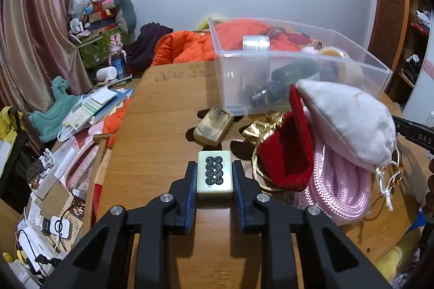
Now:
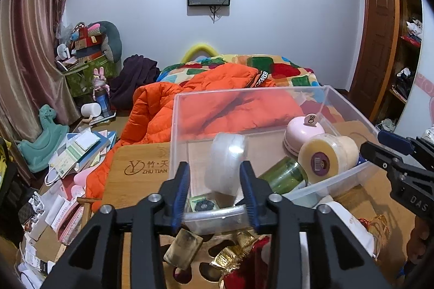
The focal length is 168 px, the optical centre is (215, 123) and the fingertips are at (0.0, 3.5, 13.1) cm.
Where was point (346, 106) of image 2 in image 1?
[353, 46]
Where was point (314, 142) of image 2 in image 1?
[325, 51]
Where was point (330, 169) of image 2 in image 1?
[339, 75]
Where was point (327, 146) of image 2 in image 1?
[336, 54]
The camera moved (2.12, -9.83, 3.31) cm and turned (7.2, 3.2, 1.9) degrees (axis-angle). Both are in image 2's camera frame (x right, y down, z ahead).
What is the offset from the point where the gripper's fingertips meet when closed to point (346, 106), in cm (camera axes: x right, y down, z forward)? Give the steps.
In image 1: (353, 46)
Lens distortion: too large to triangulate
Estimated depth: about 20.1 cm
Right of the camera: about 20.2 cm
Down from the camera: about -2.6 cm
From the fingertips = (right, down, depth) - fingertips = (20.2, -2.6, 20.1) - (0.0, 3.5, 13.1) = (20.2, -6.1, 7.0) cm
Is that point where the fingertips would close? no
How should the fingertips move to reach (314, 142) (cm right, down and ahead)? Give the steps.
In image 1: (325, 51)
Lens distortion: too large to triangulate
Estimated depth: about 16.3 cm
Right of the camera: about 10.9 cm
Down from the camera: about 2.1 cm
From the fingertips = (right, down, depth) - fingertips = (10.9, 2.1, 16.3) - (0.0, 3.5, 13.1) = (10.9, -1.4, 3.2) cm
Is that point where the fingertips would close? no
